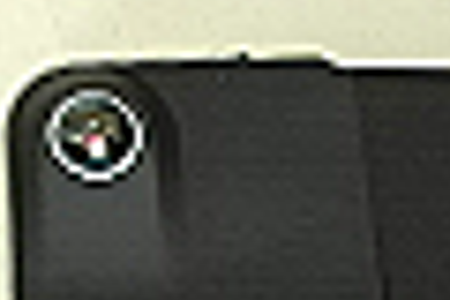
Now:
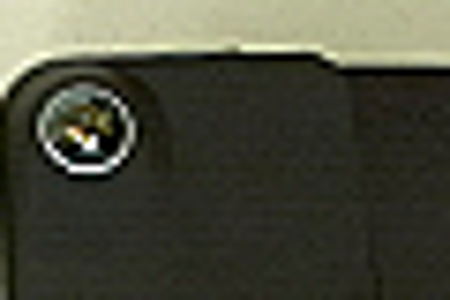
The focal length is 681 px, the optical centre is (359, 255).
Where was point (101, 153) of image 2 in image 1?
[108, 160]
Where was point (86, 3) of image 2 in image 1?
[94, 11]
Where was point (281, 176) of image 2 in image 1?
[288, 180]
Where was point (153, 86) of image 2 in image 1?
[161, 93]
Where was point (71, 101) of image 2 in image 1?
[78, 108]
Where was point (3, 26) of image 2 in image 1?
[12, 34]
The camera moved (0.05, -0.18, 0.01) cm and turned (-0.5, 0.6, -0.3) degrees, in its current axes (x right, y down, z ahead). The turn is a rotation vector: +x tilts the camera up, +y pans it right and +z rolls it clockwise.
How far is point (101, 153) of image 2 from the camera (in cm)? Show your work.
Match in image 1: (108, 160)
Lens distortion: small
With the camera's turn undone = (108, 160) rotated by (0.5, -0.6, 0.3) degrees = (100, 152)
Parallax in x = 100 - 101 = -1 px, too small to triangulate
Estimated depth ≈ 41.3 cm
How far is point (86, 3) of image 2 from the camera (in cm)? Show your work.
Match in image 1: (94, 11)
Lens distortion: small
With the camera's turn undone = (94, 11) rotated by (0.5, -0.6, 0.3) degrees = (86, 2)
Parallax in y = 2 - 3 = -1 px, too small to triangulate
Estimated depth ≈ 70.8 cm
